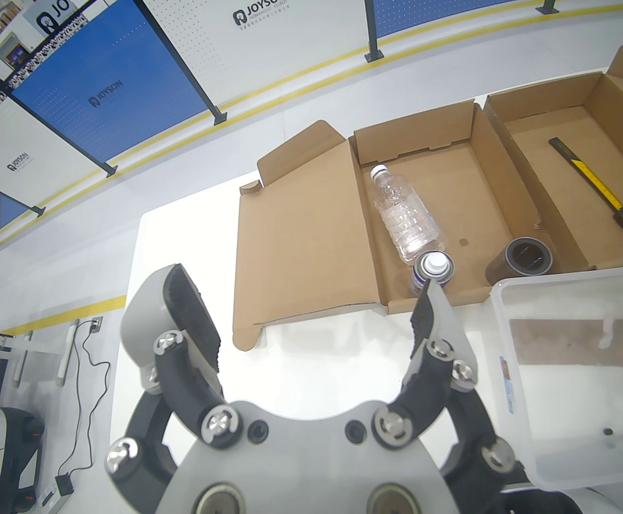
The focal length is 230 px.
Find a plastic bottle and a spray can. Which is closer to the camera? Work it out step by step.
Plastic bottle: at (405, 219), depth ≈ 34.3 cm
Spray can: at (430, 268), depth ≈ 26.0 cm
Depths: 26.0 < 34.3
Answer: spray can
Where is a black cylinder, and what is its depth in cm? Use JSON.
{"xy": [528, 255], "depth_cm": 27.2}
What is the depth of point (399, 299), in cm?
35.8
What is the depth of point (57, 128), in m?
2.068
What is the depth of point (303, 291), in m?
0.374
